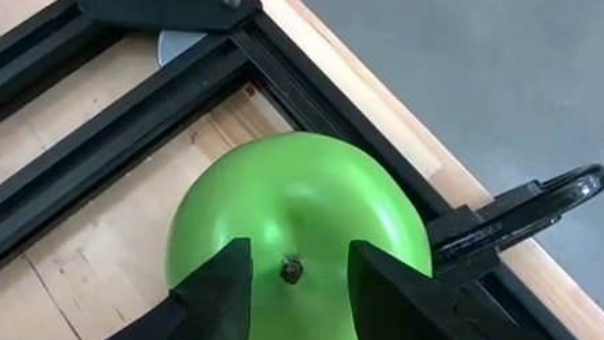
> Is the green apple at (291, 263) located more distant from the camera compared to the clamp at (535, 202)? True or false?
False
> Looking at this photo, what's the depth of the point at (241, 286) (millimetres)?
85 mm
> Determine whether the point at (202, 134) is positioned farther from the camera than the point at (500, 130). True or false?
False
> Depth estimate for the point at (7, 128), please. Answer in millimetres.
178 mm
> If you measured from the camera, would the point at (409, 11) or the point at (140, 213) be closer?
The point at (140, 213)
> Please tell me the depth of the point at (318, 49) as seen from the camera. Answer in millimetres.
211 mm
